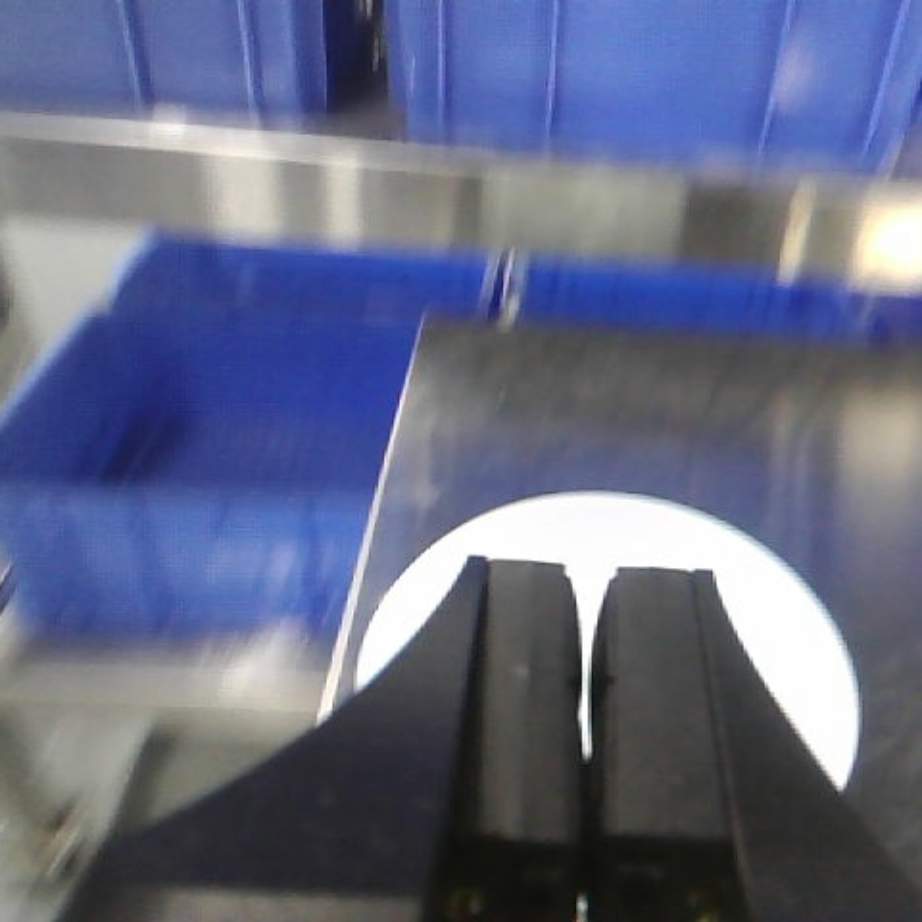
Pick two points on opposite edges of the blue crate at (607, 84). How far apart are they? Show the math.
Actual span ≈ 30.4 cm
Opposite edges: (392, 84), (919, 84)
Apparent span = 919 - 392 = 527 px
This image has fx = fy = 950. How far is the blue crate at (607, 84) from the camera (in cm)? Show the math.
Distance = focal length * actual span / apparent span = 950 * 30.4 / 527 = 54.8 cm
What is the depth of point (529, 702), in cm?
9.2
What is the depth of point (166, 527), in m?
0.820
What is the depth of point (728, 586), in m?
0.413
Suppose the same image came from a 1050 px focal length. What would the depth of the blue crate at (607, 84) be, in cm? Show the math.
Distance = focal length * actual span / apparent span = 1050 * 30.4 / 527 = 60.6 cm
